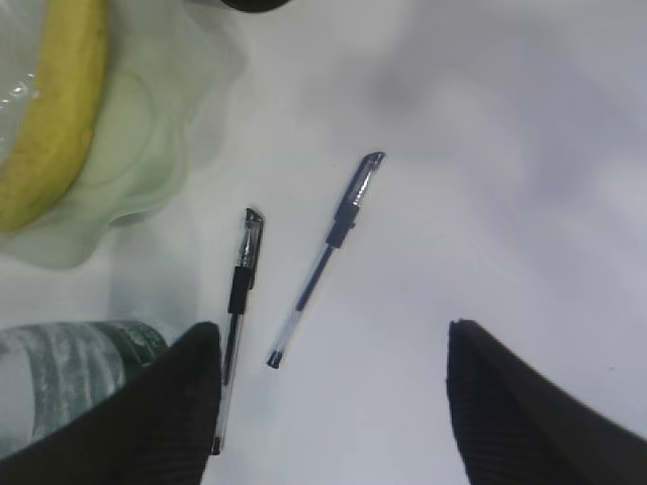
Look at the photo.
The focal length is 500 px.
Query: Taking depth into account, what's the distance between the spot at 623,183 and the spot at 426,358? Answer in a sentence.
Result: I get 15.7 cm.
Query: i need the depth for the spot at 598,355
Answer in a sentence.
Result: That's 28.4 cm.
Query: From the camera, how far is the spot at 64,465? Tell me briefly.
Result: Roughly 6.5 cm.
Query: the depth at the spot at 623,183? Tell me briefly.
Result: Estimated at 29.9 cm.
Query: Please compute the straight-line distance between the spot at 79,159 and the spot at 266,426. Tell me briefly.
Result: About 21.7 cm, straight-line.
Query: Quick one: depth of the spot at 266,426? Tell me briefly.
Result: Depth: 30.4 cm.
